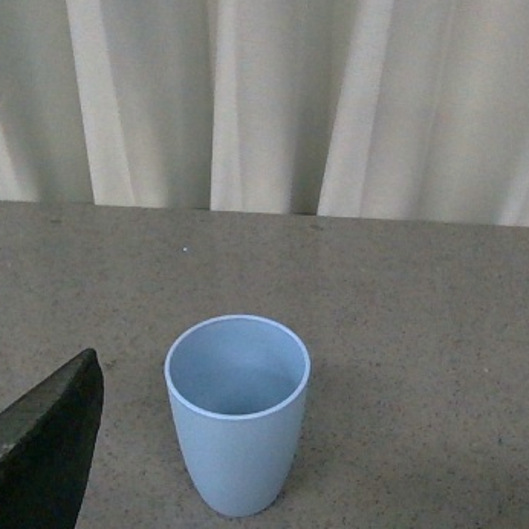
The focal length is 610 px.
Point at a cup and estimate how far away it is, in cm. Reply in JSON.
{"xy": [239, 369], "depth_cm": 38.6}
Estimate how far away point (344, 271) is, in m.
0.60
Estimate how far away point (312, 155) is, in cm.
67.0
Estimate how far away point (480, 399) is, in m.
0.46
